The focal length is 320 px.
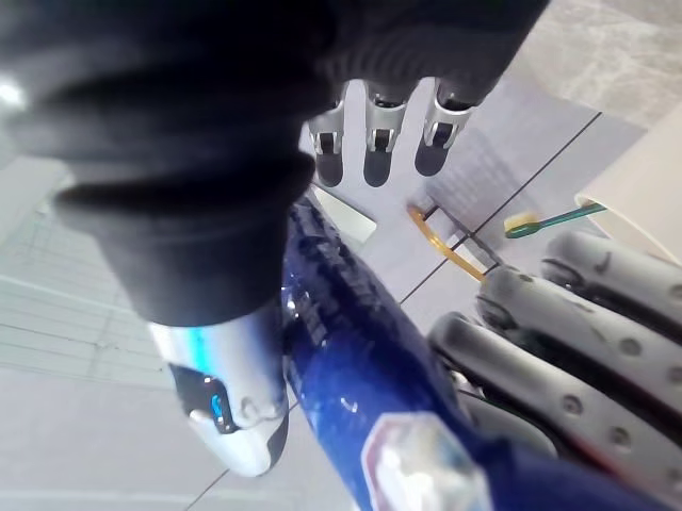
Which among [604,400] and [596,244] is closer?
[604,400]

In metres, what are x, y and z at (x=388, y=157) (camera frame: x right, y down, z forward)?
(0.030, -0.058, 0.169)

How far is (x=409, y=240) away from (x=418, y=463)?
0.61 m

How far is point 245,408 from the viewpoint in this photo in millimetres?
78

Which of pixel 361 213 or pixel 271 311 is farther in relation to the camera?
pixel 361 213

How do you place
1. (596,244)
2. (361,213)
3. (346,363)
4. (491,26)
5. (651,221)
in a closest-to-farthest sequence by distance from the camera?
(491,26) → (346,363) → (596,244) → (651,221) → (361,213)

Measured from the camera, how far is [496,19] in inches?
2.39

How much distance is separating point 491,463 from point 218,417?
0.198 feet

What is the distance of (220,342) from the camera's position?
6.7cm

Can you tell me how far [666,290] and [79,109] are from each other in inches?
5.62

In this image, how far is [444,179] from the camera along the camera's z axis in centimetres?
58.4

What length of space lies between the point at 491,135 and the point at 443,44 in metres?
0.58

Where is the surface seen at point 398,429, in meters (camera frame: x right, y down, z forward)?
(0.014, 0.035, 0.070)

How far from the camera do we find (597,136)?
0.60m

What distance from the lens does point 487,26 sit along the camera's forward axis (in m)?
0.06

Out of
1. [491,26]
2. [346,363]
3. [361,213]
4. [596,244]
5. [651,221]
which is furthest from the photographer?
[361,213]

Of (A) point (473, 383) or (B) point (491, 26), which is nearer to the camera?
(B) point (491, 26)

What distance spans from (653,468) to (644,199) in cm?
15.9

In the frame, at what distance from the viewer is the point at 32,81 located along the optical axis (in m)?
0.04

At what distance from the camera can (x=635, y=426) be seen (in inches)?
2.99

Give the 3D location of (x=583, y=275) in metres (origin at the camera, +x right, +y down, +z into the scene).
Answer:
(0.083, 0.003, 0.106)

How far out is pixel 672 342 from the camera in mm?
86

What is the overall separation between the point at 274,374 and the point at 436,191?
22.83 inches
